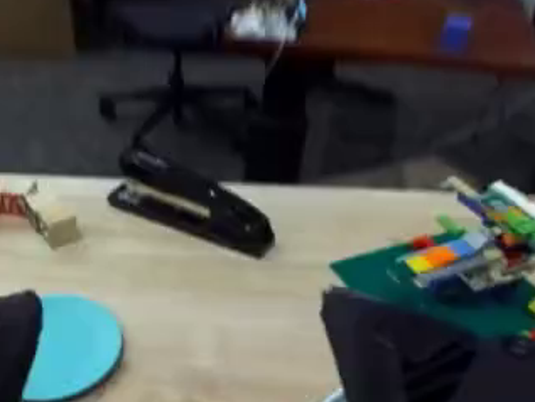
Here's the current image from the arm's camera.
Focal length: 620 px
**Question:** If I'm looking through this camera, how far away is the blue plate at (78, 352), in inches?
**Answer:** 19.7 in

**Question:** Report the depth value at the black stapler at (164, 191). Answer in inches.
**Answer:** 24.7 in

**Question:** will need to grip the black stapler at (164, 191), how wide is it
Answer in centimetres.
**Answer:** 6.0 cm

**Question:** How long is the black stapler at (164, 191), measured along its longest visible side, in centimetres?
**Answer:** 16.1 cm

